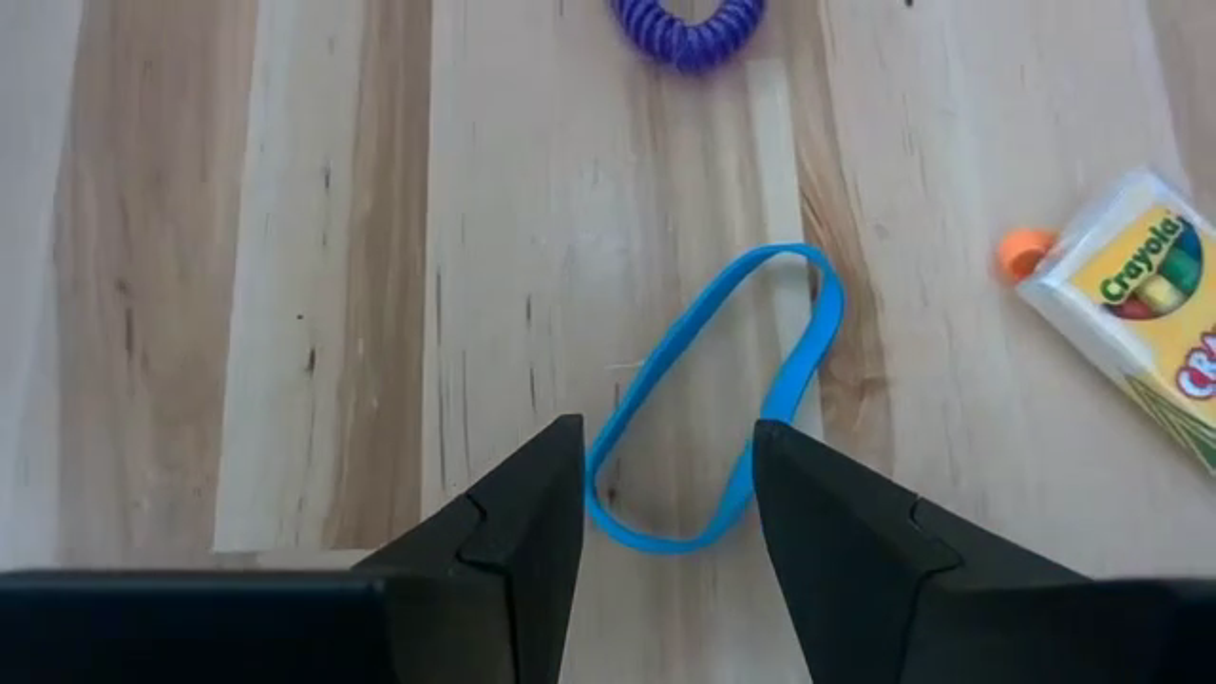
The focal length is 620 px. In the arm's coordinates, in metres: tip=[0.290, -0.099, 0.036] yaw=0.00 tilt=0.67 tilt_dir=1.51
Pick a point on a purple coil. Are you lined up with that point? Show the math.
Purple coil: at (694, 48)
Spot straight below the gripper: (653, 470)
Gap right in the picture ≈ 0.010 m
Gap up in the picture ≈ 0.096 m
Picture right, in the arm's axes = (cos(yaw), sin(yaw)) = (cos(0.00), sin(0.00)) = (1.000, 0.000)
Picture up, in the arm's axes = (-sin(yaw), cos(yaw)) = (0.000, 1.000)
Move = gap right * picture right + gap up * picture up = 0.010 * (1.000, 0.000) + 0.096 * (0.000, 1.000) = (0.010, 0.096) m
Goal = tip + move = (0.290, -0.099) + (0.010, 0.096) = (0.300, -0.003) m
Length of the move = sqrt(0.010^2 + 0.096^2) = 0.097 m
Lined up (within 0.02 m)? 0.097 >= 0.02, so no
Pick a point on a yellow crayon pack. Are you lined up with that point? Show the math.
Yellow crayon pack: at (1116, 284)
Spot straight below the gripper: (653, 470)
Gap right in the picture ≈ 0.094 m
Gap up in the picture ≈ 0.035 m
Picture right, in the arm's axes = (cos(yaw), sin(yaw)) = (cos(0.00), sin(0.00)) = (1.000, 0.000)
Picture up, in the arm's axes = (-sin(yaw), cos(yaw)) = (0.000, 1.000)
Move = gap right * picture right + gap up * picture up = 0.094 * (1.000, 0.000) + 0.035 * (0.000, 1.000) = (0.094, 0.035) m
Goal = tip + move = (0.290, -0.099) + (0.094, 0.035) = (0.384, -0.064) m
Length of the move = sqrt(0.094^2 + 0.035^2) = 0.100 m
Lined up (within 0.02 m)? 0.100 >= 0.02, so no
